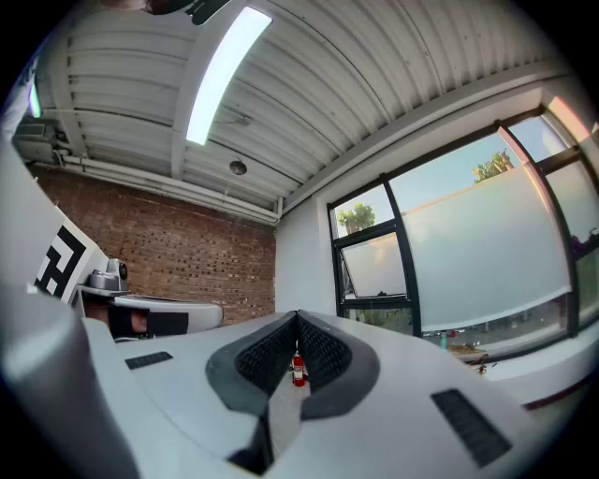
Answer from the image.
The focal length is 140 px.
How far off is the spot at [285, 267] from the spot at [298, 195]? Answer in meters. ~1.18 m.
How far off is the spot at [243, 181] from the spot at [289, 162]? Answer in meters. ~0.80 m.
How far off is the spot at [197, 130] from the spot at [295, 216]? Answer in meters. ~1.81 m.
